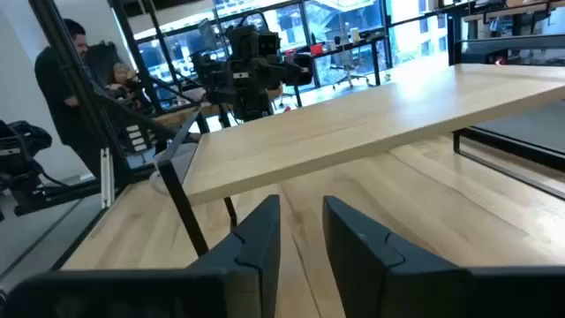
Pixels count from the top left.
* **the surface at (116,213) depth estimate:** 23 inches
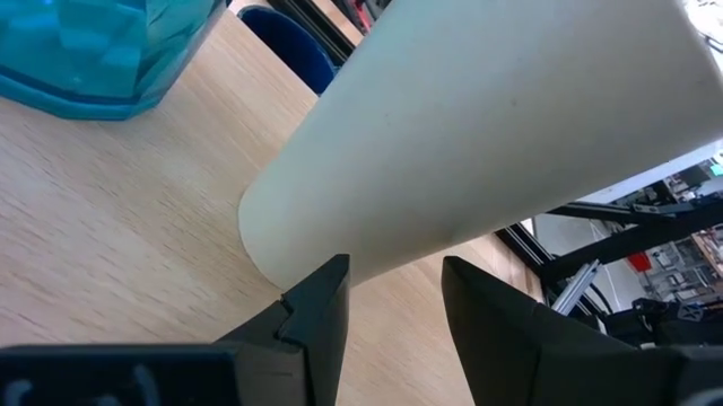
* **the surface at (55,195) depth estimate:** 4 inches
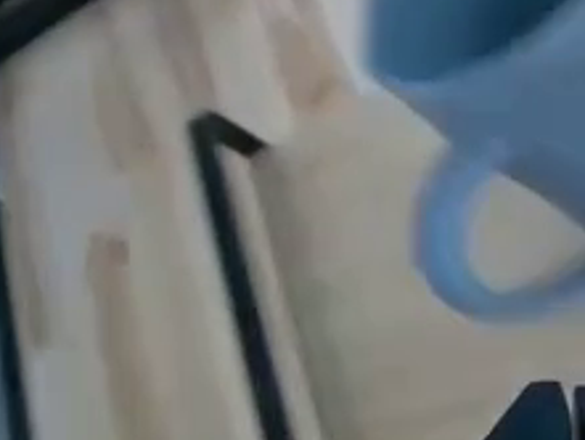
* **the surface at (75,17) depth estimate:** 27 inches
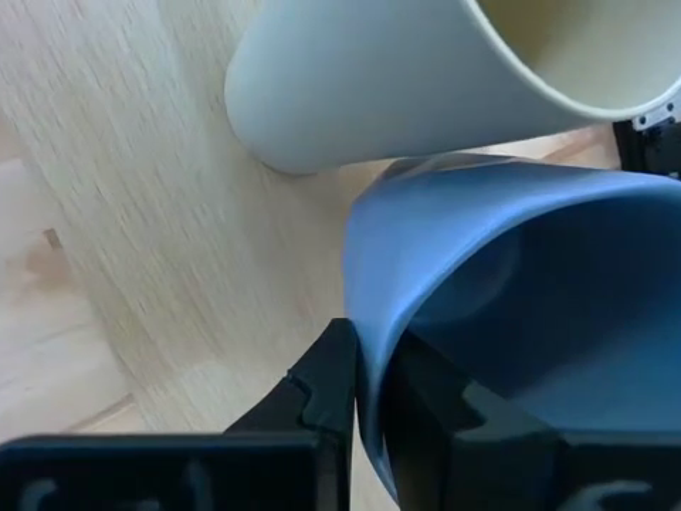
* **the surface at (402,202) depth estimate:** 5 inches
